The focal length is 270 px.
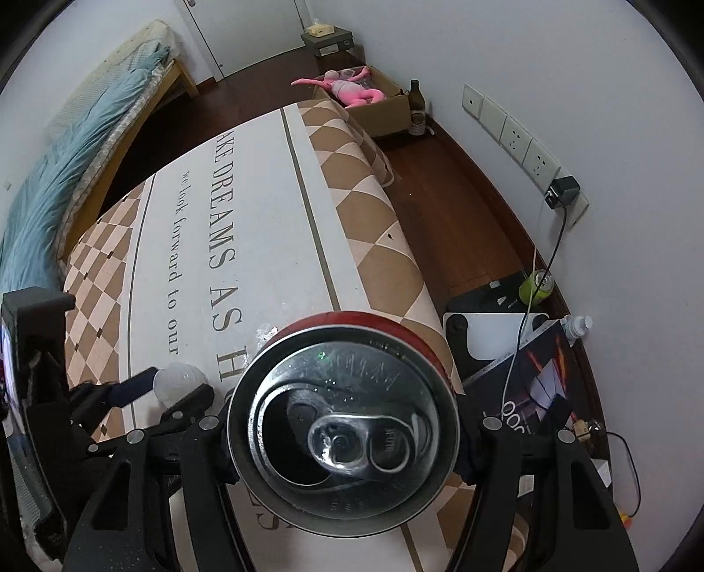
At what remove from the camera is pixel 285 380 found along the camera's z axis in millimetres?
81

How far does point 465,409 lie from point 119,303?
1.159ft

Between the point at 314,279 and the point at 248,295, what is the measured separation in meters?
0.056

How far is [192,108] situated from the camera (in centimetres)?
140.9

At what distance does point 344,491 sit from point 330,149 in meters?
0.282

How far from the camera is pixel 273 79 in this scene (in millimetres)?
1300

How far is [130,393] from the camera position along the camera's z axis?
135mm

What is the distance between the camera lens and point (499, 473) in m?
0.052

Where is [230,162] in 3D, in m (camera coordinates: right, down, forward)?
(-0.146, -0.166, 0.278)

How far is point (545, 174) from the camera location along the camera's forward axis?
411 millimetres

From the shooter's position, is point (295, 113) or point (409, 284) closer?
point (409, 284)

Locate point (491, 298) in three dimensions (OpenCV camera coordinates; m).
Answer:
(0.330, 0.001, 0.577)

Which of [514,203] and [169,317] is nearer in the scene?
[169,317]

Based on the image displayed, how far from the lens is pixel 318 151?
253 millimetres

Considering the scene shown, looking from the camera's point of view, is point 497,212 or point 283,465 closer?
point 283,465

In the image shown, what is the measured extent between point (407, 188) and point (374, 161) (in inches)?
12.81

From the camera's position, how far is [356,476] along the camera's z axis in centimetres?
6.8
